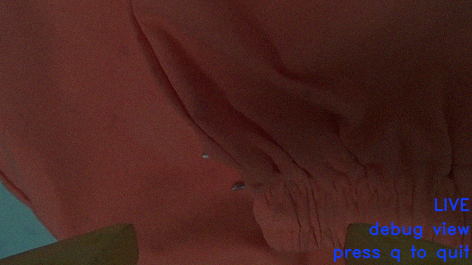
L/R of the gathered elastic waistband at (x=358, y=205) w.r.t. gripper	Right
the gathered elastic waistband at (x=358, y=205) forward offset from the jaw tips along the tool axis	4.0 cm
